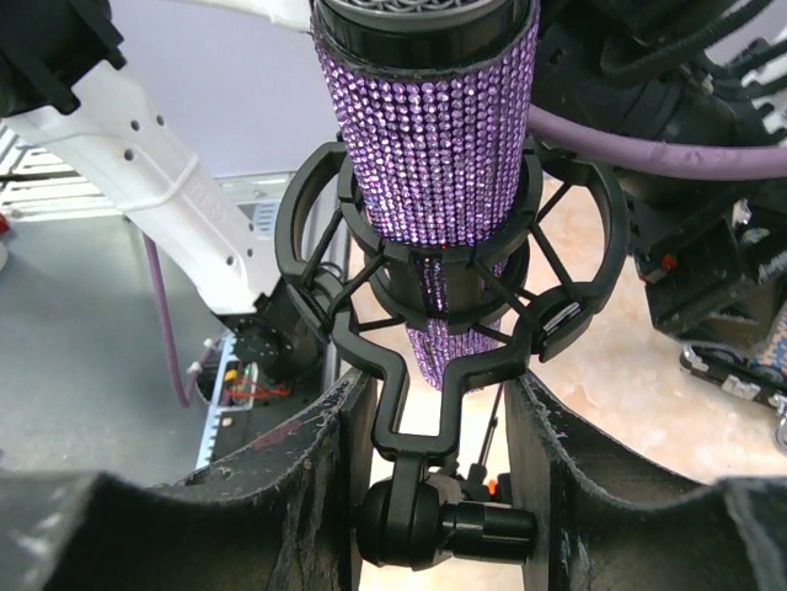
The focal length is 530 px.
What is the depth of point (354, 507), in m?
0.10
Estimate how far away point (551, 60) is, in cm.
20.2
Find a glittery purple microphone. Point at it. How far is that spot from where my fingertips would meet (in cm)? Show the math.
Where the fingertips would meet: at (443, 373), depth ~ 14.9 cm
Glittery purple microphone: at (426, 60), depth ~ 8.2 cm
Forward = object depth - fingertip depth = 8.2 - 14.9 = -6.7 cm
Right of the fingertips ~ -0.1 cm
Down from the fingertips ~ -5.7 cm
Straight-line distance = sqrt(forward**2 + right**2 + down**2) = sqrt((-6.7)**2 + (-0.1)**2 + (-5.7)**2) = 8.8 cm
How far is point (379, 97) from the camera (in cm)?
8.8
